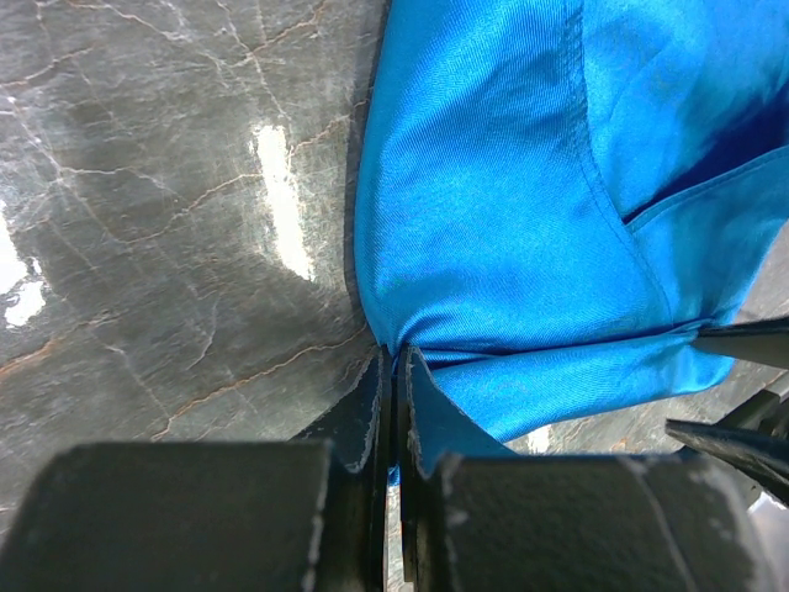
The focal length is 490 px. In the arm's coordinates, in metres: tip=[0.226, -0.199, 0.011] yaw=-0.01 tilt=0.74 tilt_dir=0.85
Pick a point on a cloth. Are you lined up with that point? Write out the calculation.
Cloth: at (573, 196)
Spot straight below the gripper: (389, 353)
Offset right in the image: about 0.074 m
Offset up in the image: about 0.044 m
Image right, in the arm's axes = (cos(yaw), sin(yaw)) = (cos(-0.01), sin(-0.01)) = (1.000, -0.010)
Image up, in the arm's axes = (-sin(yaw), cos(yaw)) = (0.010, 1.000)
Move = offset right * image right + offset up * image up = 0.074 * (1.000, -0.010) + 0.044 * (0.010, 1.000) = (0.074, 0.043) m
Goal = tip + move = (0.226, -0.199) + (0.074, 0.043) = (0.300, -0.156) m
Distance to move = sqrt(0.074^2 + 0.043^2) = 0.086 m
Lined up (within 0.02 m)? 0.086 >= 0.02, so no
